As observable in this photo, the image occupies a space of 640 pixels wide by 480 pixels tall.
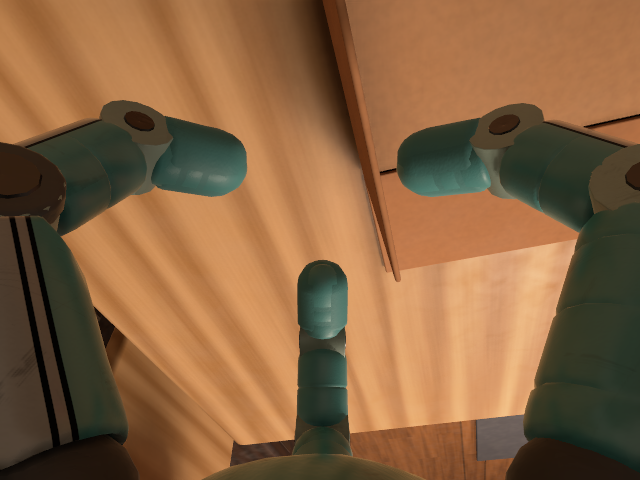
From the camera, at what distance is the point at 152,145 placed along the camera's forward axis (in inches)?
3.60

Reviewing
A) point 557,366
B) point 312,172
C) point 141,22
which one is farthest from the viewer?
point 312,172

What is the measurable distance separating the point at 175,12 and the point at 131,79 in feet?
0.16

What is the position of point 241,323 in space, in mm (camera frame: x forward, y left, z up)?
(404, 78, -83)

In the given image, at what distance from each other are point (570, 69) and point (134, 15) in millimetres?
242

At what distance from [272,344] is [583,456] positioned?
40.0cm

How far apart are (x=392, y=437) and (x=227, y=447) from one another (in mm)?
1893

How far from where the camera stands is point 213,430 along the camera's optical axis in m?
0.74

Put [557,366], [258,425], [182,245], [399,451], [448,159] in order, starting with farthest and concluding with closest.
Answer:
[399,451] → [258,425] → [182,245] → [448,159] → [557,366]

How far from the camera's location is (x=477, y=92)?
241mm

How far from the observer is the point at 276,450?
1.38 meters

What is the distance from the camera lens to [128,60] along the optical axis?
0.23m

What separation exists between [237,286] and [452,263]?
0.19 m

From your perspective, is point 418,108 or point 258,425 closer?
point 418,108

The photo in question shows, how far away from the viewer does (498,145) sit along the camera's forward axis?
0.09 metres

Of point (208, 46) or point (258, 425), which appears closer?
point (208, 46)

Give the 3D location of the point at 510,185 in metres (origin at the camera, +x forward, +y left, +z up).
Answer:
(0.089, -0.042, 0.012)

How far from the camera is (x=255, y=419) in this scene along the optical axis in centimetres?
55.4

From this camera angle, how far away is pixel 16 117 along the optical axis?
0.26 m

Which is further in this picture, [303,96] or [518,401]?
[518,401]

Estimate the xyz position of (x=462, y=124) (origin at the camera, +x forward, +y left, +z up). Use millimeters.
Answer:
(100, -35, 28)

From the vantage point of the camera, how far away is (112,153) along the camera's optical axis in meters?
0.08

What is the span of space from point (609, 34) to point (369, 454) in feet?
9.14
